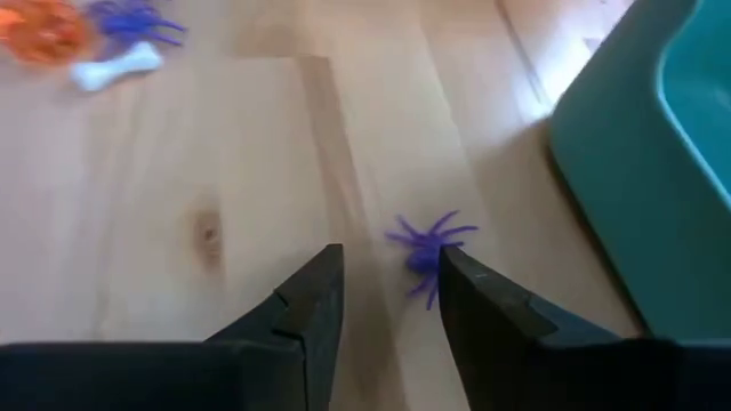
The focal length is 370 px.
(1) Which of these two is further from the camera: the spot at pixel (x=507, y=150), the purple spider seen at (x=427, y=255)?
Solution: The spot at pixel (x=507, y=150)
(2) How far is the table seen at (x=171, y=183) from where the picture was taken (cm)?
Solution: 11.1 cm
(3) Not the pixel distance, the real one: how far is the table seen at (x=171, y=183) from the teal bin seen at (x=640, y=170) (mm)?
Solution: 137 mm
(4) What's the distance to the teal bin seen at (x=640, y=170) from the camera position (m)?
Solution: 0.104 m
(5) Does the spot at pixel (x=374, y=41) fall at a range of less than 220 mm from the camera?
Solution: Yep
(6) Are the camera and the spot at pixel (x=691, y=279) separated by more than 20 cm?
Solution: Nope
